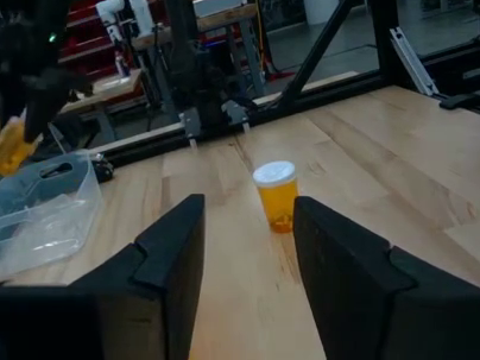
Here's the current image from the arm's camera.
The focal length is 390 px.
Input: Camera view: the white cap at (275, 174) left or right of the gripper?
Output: Right
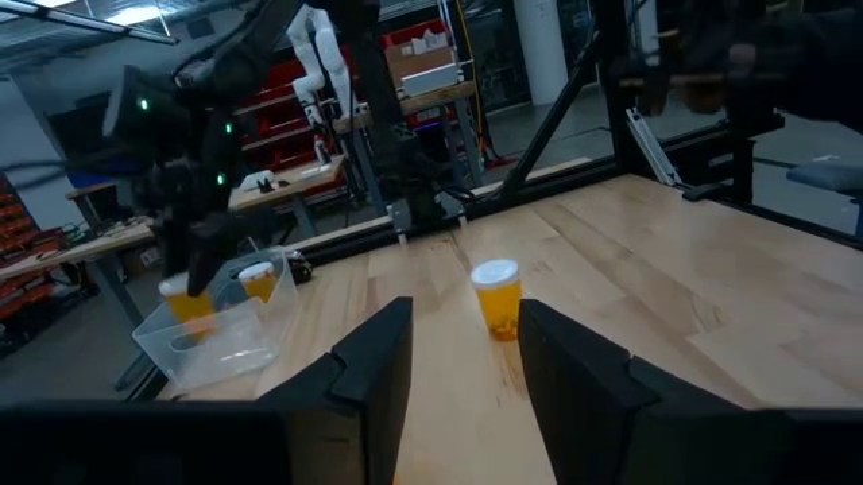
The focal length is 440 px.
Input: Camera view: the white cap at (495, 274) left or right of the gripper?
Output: Right
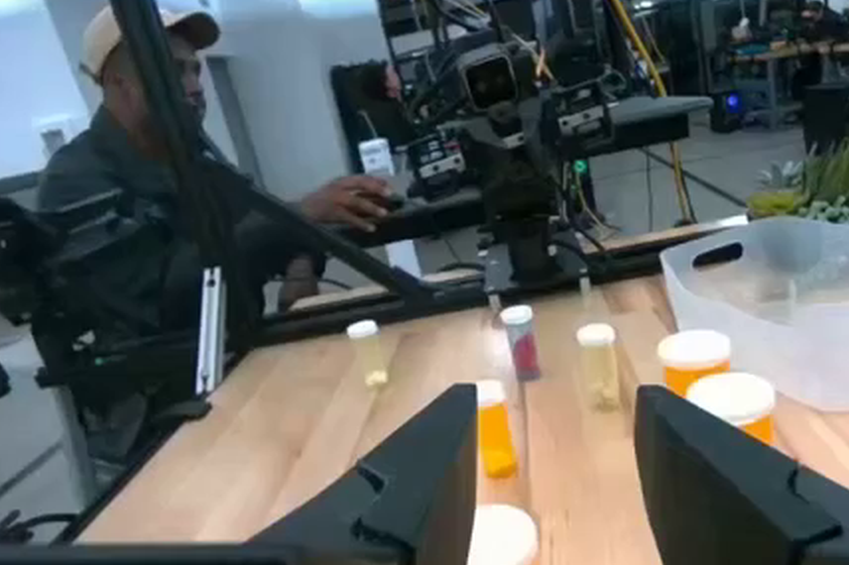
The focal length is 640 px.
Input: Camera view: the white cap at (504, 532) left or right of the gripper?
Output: Left
